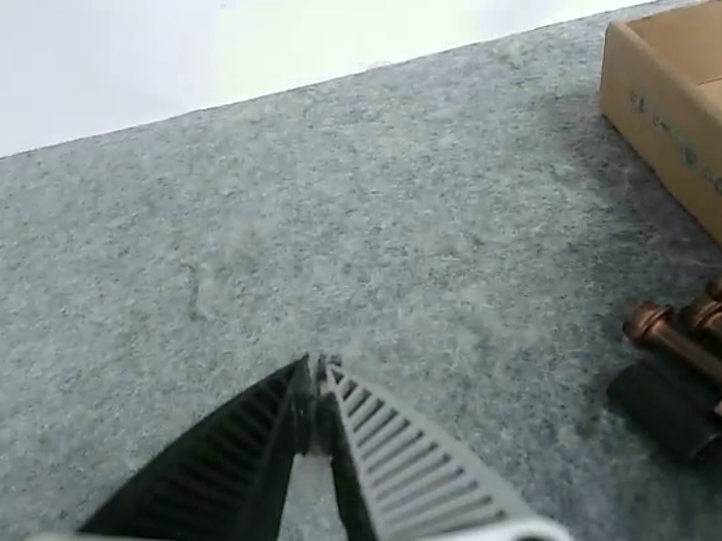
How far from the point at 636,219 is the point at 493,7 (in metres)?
0.224

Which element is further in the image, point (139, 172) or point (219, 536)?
point (139, 172)

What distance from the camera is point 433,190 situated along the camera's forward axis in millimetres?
330

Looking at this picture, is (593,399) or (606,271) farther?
(606,271)

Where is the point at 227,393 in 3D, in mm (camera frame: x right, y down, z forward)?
(-59, 54, 254)

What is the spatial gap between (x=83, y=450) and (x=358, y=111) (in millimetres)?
273

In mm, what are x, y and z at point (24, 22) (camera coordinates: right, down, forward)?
(-232, -171, 402)

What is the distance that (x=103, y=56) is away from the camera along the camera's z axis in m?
0.423

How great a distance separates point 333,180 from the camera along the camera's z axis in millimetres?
356

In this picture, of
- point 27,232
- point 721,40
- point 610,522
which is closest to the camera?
point 610,522

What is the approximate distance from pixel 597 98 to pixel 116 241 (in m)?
0.306

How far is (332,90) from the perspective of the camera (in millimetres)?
438

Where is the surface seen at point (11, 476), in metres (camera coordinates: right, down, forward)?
(-0.149, 0.088, 0.245)

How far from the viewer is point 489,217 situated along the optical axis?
303 millimetres

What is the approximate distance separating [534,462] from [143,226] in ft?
0.872

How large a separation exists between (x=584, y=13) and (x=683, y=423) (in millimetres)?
349

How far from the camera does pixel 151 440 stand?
0.244 m

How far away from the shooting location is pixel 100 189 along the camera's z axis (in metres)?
0.404

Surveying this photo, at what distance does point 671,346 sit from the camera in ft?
0.729

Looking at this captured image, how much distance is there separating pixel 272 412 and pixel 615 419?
0.148 meters

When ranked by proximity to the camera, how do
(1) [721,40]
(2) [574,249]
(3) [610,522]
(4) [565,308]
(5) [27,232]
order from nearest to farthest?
(3) [610,522] < (4) [565,308] < (2) [574,249] < (1) [721,40] < (5) [27,232]

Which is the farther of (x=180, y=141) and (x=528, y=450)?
(x=180, y=141)

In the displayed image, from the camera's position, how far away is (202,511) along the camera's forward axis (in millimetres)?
84
